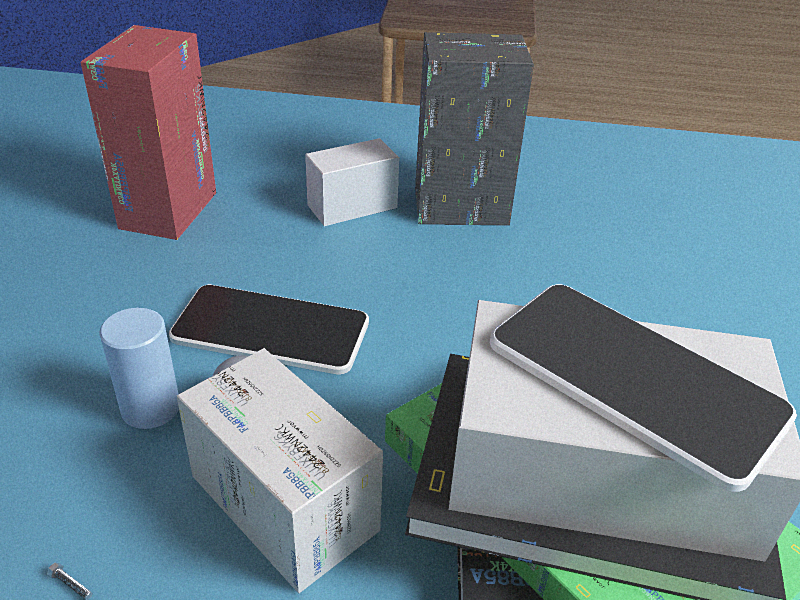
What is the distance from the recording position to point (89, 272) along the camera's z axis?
27.86 inches

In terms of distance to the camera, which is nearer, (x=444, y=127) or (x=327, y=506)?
(x=327, y=506)

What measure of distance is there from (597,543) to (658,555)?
0.032 m

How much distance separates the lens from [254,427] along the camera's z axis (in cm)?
47.0

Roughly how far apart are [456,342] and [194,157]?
12.27 inches

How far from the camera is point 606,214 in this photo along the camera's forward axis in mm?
814

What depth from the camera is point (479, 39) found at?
28.44 inches

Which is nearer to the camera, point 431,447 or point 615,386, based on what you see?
point 615,386

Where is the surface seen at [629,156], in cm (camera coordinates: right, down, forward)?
(26.3, -16.5, 91.1)

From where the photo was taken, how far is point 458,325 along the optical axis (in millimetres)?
671

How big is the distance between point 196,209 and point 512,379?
46.0cm

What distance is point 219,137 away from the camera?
91.0 cm

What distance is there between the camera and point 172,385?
56.5 centimetres

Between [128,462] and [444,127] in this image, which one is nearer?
[128,462]

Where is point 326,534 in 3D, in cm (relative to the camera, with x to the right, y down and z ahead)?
(-4.3, 13.7, 46.2)

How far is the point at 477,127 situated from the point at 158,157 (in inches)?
11.22

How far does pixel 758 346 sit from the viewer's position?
0.449m

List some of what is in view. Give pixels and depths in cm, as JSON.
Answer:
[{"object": "cylinder", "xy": [140, 367], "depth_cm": 53.2}]
